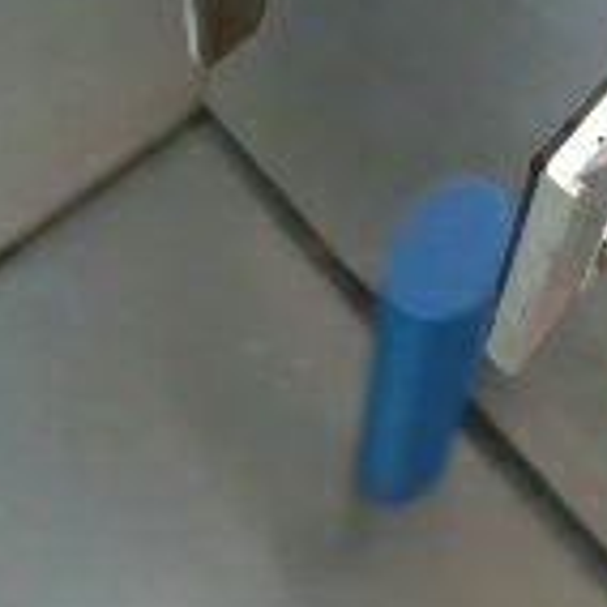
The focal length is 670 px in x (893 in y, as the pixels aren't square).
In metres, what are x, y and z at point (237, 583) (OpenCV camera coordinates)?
(-0.026, 0.083, 0.265)

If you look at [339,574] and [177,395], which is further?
[177,395]

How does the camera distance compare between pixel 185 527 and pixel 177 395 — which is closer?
pixel 185 527

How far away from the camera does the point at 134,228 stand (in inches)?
13.77

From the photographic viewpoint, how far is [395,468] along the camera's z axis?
264 millimetres

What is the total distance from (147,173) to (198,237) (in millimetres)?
47

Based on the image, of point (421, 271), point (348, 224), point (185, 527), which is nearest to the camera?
point (421, 271)

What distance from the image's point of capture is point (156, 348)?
1.037 ft

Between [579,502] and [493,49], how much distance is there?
0.15 meters

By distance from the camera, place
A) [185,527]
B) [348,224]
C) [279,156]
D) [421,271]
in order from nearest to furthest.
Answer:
[421,271]
[185,527]
[348,224]
[279,156]

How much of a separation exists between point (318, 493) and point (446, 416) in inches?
2.62

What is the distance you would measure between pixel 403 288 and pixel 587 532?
13.5 cm

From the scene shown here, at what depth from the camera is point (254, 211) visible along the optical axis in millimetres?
358

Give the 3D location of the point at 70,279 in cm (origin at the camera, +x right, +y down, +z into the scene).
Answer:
(-11.6, -0.9, 33.4)

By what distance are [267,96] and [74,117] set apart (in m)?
0.10

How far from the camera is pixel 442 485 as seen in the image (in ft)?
0.94

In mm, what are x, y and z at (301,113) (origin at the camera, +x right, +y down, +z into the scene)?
(-1, -74, 345)

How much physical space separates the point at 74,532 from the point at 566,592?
199 mm

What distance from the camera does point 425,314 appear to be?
0.20m

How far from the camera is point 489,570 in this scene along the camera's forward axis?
270mm

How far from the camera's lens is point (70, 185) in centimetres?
34.8

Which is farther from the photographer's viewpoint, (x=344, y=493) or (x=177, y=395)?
(x=177, y=395)

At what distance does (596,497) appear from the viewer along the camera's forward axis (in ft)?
0.87
